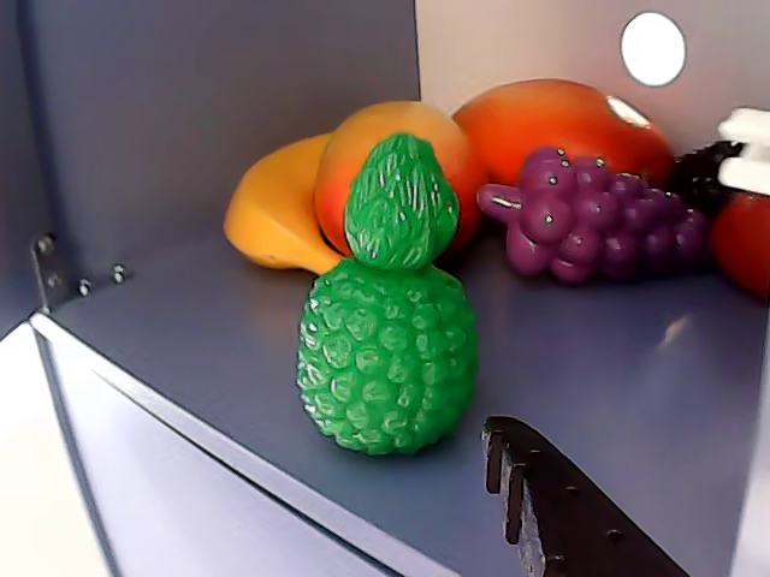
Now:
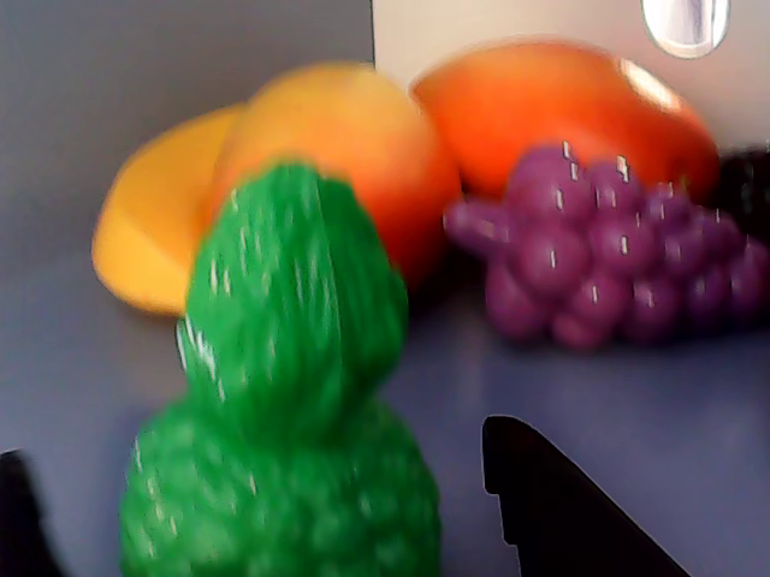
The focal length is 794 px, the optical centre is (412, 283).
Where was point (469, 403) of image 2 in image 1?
[496, 317]
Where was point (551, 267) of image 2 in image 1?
[549, 223]
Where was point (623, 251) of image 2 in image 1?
[596, 211]
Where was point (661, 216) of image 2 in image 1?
[622, 190]
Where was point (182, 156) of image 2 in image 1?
[287, 164]
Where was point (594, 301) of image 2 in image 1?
[578, 243]
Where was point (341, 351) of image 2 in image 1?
[428, 221]
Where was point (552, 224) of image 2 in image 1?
[549, 196]
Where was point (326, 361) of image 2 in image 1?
[421, 226]
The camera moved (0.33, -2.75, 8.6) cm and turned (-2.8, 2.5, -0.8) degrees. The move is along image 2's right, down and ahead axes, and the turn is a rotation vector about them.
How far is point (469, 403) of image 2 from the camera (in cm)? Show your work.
Same point in image 1: (496, 317)
Lens distortion: small
Without the rotation = (496, 317) rotated by (2.8, -2.5, 0.8) degrees = (461, 279)
Parallax in y = 279 - 403 = -124 px
Pixels from centre = 279 - 283 = -4 px
Depth = (focal length * move down - pixels from centre * move ahead) / parallax = (794 * (-2.75) - (-4) * 8.6) / (-124) = (-2183.5 - (-34.4)) / (-124) = -2149.1 / (-124) = 17.3 cm
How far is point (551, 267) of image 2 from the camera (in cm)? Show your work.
Same point in image 1: (549, 223)
Lens distortion: small
Without the rotation = (549, 223) rotated by (2.8, -2.5, 0.8) degrees = (515, 186)
Parallax in y = 186 - 267 = -81 px
Pixels from centre = 186 - 283 = -97 px
Depth = (focal length * move down - pixels from centre * move ahead) / parallax = (794 * (-2.75) - (-97) * 8.6) / (-81) = (-2183.5 - (-834.2)) / (-81) = -1349.3 / (-81) = 16.7 cm
